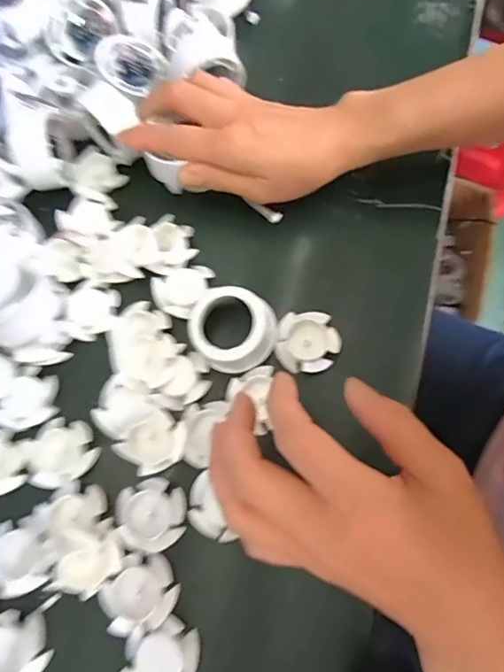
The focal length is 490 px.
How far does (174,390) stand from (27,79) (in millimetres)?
280

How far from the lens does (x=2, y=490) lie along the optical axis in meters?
0.31

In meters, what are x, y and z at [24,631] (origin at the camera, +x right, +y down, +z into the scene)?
(-0.130, 0.169, 0.285)

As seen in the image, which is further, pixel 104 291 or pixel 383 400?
pixel 104 291

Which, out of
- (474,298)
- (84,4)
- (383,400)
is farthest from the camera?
(474,298)

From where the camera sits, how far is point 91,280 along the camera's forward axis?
348 millimetres

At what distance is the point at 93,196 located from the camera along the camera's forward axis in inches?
14.69

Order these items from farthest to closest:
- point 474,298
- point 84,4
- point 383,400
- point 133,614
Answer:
point 474,298 → point 84,4 → point 133,614 → point 383,400

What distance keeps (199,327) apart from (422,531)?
17.5cm

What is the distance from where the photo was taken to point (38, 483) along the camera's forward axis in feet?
1.01

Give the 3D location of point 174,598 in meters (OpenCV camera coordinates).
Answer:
(-0.044, 0.151, 0.286)

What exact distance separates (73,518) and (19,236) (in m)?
0.19

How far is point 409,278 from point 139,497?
29.4 cm

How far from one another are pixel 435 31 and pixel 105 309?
346mm

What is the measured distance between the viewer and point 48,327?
32.0 centimetres

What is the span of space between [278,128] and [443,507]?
23.8 centimetres

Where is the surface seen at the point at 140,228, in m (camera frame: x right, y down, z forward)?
(-0.076, -0.073, 0.337)

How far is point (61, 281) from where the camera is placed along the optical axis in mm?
349

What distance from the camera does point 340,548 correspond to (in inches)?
7.74

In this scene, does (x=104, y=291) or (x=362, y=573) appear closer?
(x=362, y=573)

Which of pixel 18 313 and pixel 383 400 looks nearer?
pixel 383 400

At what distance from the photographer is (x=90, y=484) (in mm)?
315

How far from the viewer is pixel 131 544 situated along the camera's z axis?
0.965 ft
